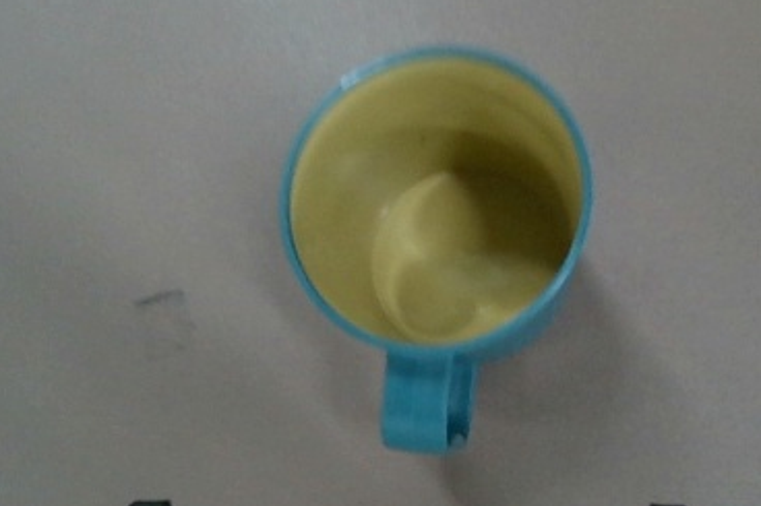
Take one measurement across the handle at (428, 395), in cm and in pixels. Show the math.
Real size ≈ 2.5 cm
Endpoints: (423, 450), (432, 360)
Size in the image = sqrt((432 - 423)^2 + (450 - 360)^2) = 90 px
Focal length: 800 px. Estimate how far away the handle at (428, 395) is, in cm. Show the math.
Distance = focal length * real size / size in the image = 800 * 2.5 / 90 = 22.2 cm
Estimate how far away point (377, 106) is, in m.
0.231
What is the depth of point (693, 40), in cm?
31.1
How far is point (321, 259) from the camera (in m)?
0.237
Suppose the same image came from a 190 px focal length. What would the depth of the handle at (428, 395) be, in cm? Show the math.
Distance = focal length * real size / size in the image = 190 * 2.5 / 90 = 5.3 cm
